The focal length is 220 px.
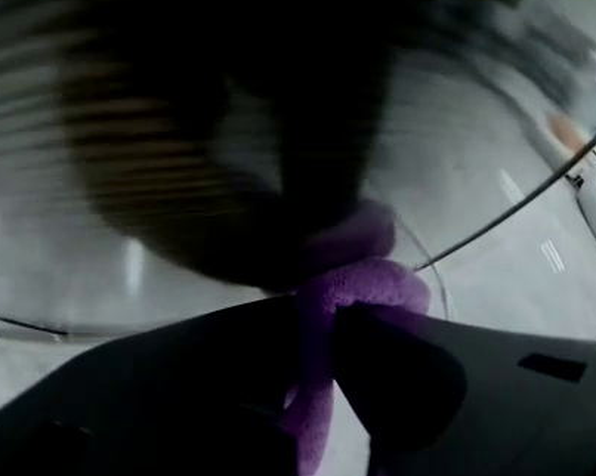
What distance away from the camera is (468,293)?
1.662ft

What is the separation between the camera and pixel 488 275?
1.783 feet

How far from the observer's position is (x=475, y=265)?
0.547m

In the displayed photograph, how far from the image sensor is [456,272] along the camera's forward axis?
522 millimetres

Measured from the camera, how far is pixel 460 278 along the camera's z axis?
20.42 inches

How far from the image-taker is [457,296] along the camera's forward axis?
1.629 feet

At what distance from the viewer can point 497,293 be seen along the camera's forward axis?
0.528 metres
